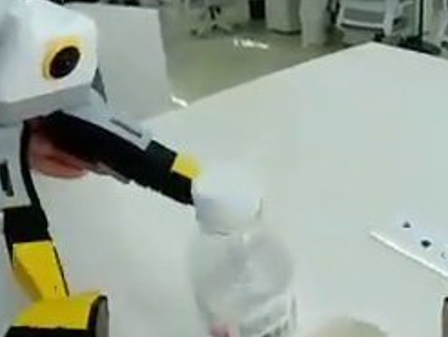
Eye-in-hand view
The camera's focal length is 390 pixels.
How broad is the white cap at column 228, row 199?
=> 3.2 centimeters
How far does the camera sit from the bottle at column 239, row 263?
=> 18.4 centimeters
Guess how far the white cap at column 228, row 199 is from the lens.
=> 17.6 centimeters
